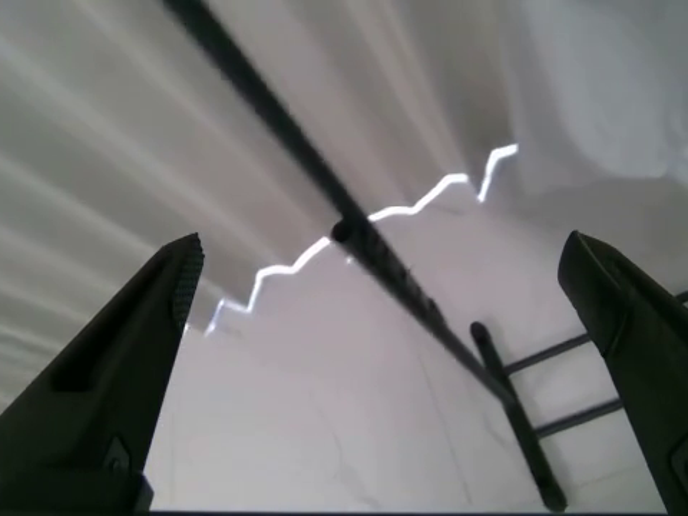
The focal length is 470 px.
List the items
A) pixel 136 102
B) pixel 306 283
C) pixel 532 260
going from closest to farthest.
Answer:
pixel 136 102 → pixel 532 260 → pixel 306 283

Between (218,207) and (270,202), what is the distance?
5.24 inches

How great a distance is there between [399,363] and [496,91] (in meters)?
0.703

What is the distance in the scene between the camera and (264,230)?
51.45 inches

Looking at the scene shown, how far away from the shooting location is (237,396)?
1.350 meters

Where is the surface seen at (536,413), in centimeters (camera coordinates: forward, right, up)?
(96.2, 40.4, -32.6)

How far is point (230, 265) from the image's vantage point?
137.7 centimetres

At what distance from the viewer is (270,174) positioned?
1.118 meters

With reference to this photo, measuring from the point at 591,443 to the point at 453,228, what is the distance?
1.997 ft

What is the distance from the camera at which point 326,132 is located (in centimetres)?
111.2

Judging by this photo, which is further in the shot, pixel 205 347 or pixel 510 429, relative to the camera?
pixel 205 347

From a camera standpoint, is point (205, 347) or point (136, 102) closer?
point (136, 102)

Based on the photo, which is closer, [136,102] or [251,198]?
[136,102]

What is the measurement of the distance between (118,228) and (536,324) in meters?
1.023

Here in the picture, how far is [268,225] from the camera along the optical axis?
1.294m

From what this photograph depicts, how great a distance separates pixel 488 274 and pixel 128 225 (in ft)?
2.963

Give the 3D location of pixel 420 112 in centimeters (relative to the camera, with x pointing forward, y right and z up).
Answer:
(110.8, 18.5, 34.8)

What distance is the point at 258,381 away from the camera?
134.0 cm

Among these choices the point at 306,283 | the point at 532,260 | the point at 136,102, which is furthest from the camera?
the point at 306,283

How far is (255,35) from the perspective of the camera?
35.35 inches

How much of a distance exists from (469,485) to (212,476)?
2.284ft

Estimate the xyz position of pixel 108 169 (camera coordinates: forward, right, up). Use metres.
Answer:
(1.037, -0.528, 0.198)

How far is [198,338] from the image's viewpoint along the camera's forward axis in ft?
5.060
